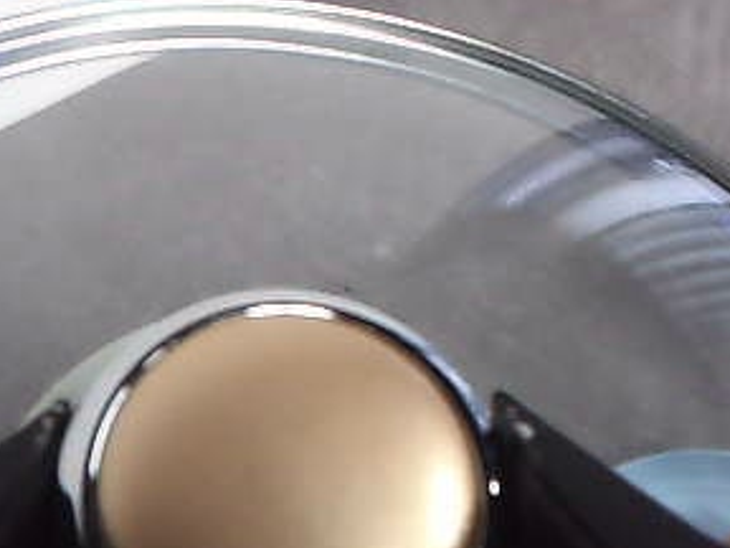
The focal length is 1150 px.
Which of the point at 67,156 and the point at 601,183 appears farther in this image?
the point at 67,156

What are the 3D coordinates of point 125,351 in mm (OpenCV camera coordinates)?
(-26, 8, 124)

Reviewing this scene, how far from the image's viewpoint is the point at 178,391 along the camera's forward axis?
0.11m

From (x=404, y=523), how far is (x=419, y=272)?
47.2cm

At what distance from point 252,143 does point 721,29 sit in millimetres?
425

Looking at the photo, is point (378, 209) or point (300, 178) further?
point (300, 178)

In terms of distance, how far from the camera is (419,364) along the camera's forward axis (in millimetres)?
114

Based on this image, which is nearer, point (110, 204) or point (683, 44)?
point (110, 204)

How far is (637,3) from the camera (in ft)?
2.96

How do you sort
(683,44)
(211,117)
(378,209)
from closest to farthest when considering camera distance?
(378,209) < (211,117) < (683,44)

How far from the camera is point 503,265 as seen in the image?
0.59 m

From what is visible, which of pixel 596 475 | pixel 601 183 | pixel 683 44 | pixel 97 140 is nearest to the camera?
pixel 596 475

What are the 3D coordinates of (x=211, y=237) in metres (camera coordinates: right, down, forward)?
(-0.086, -0.021, 0.641)

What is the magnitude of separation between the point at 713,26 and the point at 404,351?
833 mm

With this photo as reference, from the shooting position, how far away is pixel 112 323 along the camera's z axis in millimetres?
646

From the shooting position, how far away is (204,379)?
110 millimetres

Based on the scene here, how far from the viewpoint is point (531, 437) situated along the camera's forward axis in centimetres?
11.9

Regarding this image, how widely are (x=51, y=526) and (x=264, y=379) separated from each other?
0.083 feet

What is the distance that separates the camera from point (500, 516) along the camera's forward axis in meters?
0.12

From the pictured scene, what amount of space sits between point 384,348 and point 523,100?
0.13 m

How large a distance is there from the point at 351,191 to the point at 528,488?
1.529 ft

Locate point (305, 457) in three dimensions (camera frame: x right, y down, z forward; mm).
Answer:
(-6, 17, 107)

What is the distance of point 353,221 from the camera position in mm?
587
